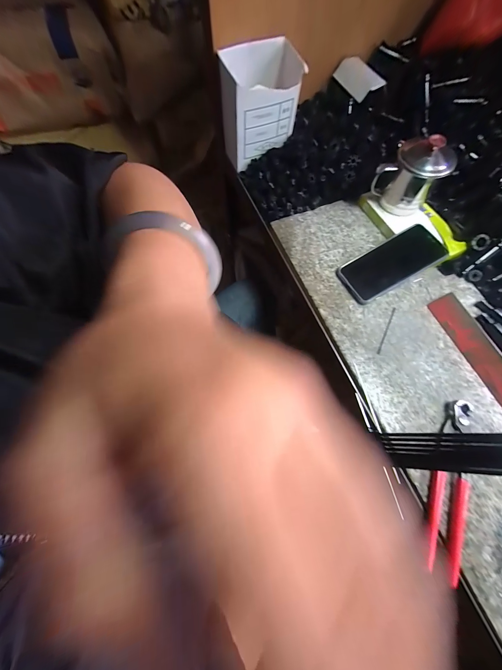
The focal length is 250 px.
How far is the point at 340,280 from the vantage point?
0.412 meters

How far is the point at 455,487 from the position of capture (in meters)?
0.307

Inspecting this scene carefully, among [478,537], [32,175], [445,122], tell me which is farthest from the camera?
[445,122]

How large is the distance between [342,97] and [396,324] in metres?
0.454

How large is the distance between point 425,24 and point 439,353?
25.33 inches

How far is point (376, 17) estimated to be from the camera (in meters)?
0.437

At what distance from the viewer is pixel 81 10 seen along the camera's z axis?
1.997 ft

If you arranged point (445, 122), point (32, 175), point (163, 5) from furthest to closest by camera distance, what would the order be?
point (163, 5) → point (445, 122) → point (32, 175)

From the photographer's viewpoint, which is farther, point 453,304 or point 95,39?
point 95,39

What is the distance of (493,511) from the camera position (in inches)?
11.79

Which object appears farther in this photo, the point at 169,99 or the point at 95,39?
the point at 169,99

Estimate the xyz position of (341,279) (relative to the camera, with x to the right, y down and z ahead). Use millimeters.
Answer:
(150, -91, 411)

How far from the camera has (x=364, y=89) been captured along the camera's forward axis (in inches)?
18.13

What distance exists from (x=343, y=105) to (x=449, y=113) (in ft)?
0.611

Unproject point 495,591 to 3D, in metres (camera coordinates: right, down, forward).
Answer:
(0.268, 0.281, 0.273)

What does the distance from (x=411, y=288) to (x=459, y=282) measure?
85 mm

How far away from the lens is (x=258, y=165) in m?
0.496

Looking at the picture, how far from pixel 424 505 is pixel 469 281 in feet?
1.145

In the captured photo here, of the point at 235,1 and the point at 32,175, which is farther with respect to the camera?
the point at 235,1

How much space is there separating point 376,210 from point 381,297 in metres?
0.175

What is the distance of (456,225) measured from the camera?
42.5 centimetres

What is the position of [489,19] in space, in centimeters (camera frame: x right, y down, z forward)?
(38.8, -51.4, 40.6)

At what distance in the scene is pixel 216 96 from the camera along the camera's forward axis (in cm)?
77.7
